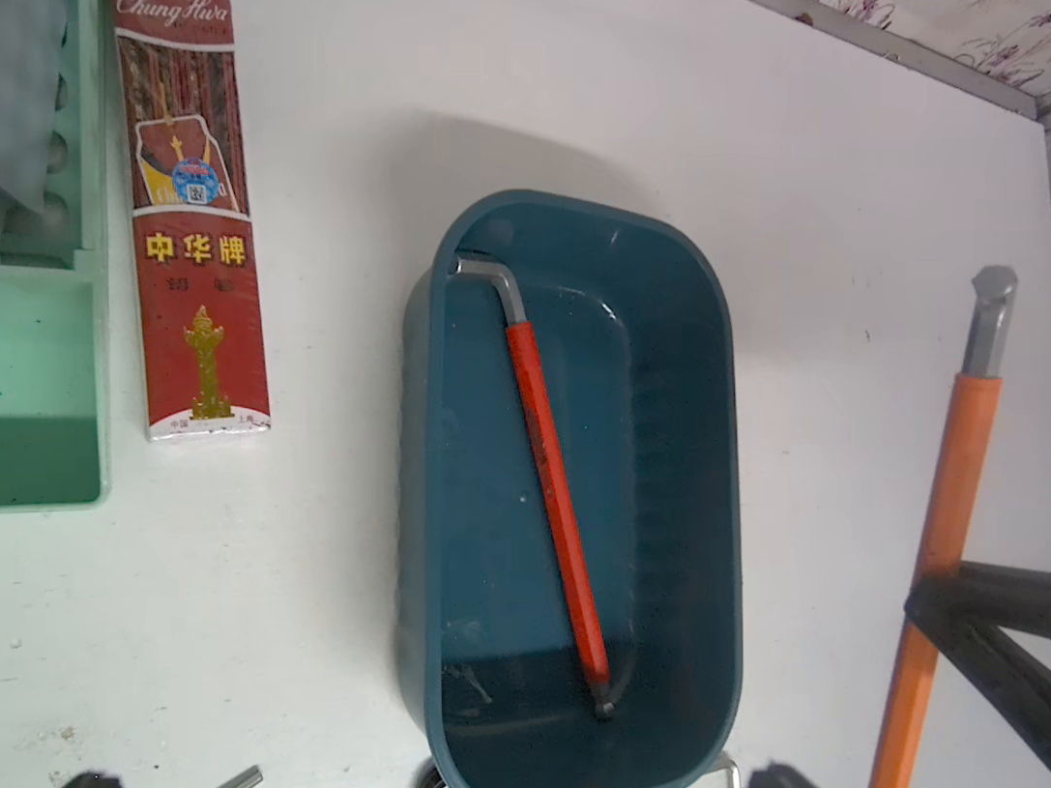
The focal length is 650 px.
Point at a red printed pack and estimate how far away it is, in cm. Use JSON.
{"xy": [194, 243], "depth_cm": 26.8}
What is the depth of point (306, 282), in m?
0.30
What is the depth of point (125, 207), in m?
0.27
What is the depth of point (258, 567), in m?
0.28
